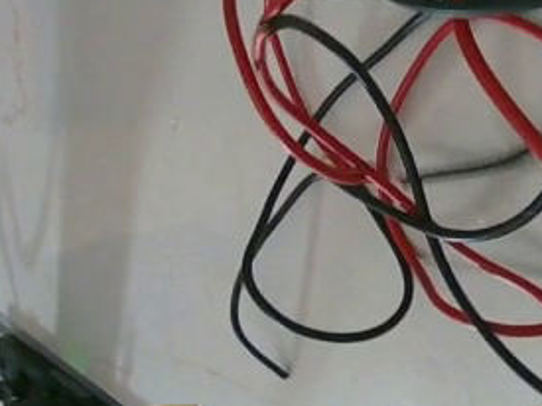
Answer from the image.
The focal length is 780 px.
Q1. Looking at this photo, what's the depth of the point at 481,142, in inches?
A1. ~8.6 inches

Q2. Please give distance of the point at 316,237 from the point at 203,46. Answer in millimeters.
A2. ~93 millimeters

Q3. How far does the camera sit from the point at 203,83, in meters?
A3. ~0.320 meters

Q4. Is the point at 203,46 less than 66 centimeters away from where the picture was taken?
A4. Yes

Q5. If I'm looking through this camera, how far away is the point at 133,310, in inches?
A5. ~16.1 inches

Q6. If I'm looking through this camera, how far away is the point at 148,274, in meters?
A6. ~0.387 meters

